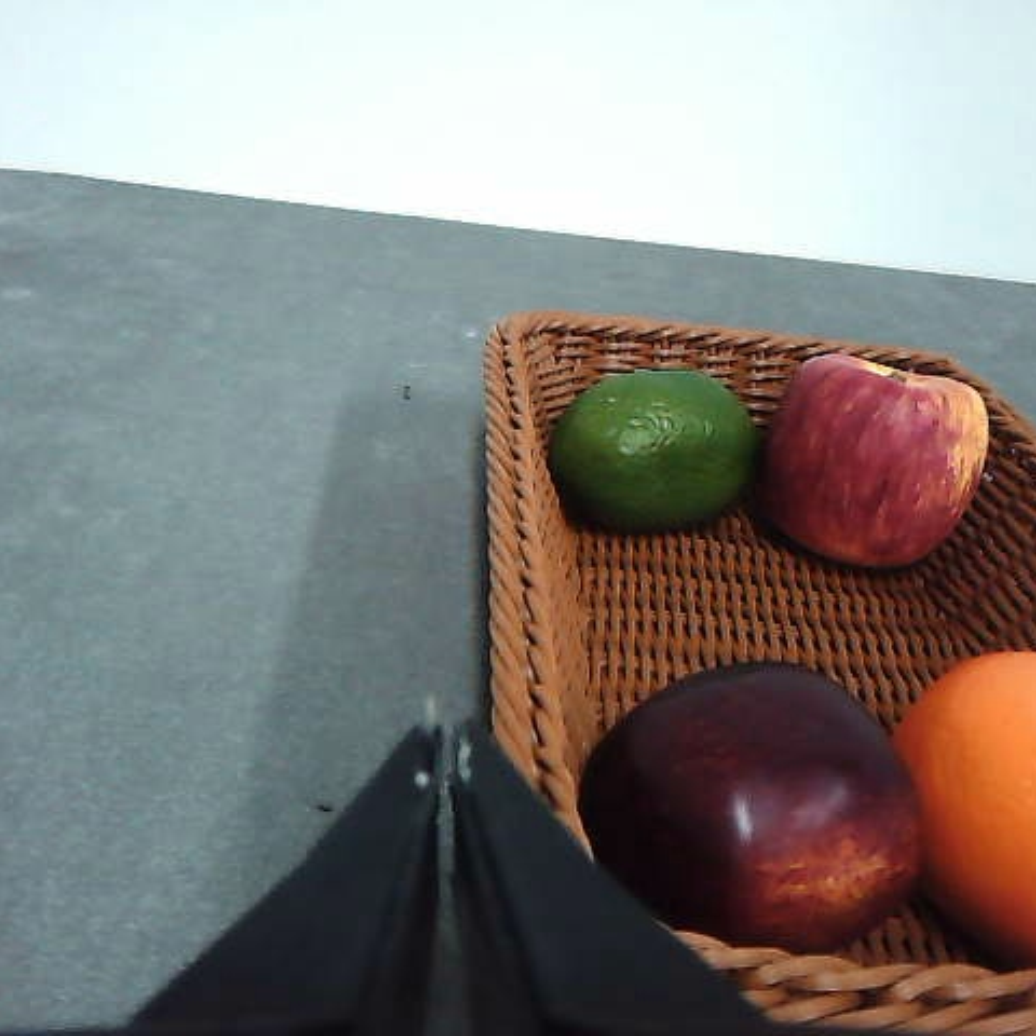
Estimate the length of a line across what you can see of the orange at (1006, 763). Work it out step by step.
True size ≈ 6.6 cm
Endpoints: (1006, 655), (1006, 948)
Size in pixels = 948 − 655 = 293 px
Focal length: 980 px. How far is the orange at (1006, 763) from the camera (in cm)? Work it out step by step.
Distance = focal length × true size ÷ size in pixels = 980 × 6.6 ÷ 293 = 22.1 cm
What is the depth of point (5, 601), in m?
0.32
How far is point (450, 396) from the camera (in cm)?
47.4
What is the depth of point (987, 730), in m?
0.22
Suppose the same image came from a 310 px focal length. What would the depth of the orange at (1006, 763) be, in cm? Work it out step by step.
Distance = focal length × true size ÷ size in pixels = 310 × 6.6 ÷ 293 = 7.0 cm
